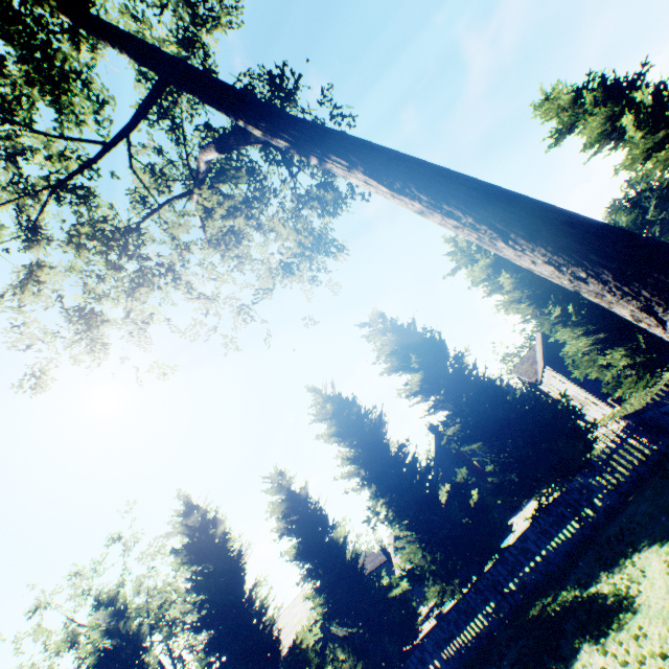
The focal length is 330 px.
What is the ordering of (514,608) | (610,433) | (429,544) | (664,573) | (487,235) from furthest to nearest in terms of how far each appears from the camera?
(610,433) > (429,544) > (514,608) > (664,573) > (487,235)

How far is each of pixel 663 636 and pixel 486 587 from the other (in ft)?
24.8

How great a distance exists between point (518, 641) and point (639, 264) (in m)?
10.8

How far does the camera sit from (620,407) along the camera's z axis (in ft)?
93.8

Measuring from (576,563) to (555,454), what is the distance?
3.30m

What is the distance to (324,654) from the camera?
128 feet

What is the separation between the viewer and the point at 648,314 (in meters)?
2.57

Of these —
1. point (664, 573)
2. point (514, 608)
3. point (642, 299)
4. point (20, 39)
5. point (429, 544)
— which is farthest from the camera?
point (429, 544)

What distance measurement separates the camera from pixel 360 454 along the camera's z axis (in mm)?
15867

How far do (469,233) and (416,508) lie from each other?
13.5 metres

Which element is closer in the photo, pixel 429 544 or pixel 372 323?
pixel 429 544

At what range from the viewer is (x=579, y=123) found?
17.1 m

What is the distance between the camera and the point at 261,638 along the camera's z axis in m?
14.6

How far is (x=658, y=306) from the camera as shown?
2.51 metres

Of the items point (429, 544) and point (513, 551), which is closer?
point (513, 551)

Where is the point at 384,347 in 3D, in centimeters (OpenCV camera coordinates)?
(244, 64, 1647)

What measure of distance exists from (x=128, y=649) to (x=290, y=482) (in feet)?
40.2

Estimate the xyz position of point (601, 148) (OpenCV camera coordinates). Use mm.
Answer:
(14397, -10002, 18031)

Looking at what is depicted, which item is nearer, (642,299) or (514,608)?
(642,299)

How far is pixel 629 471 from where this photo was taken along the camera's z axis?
10336 millimetres

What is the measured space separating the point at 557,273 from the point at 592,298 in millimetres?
346

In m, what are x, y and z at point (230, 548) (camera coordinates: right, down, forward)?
(-5.56, 11.42, 17.88)

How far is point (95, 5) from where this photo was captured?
7777mm
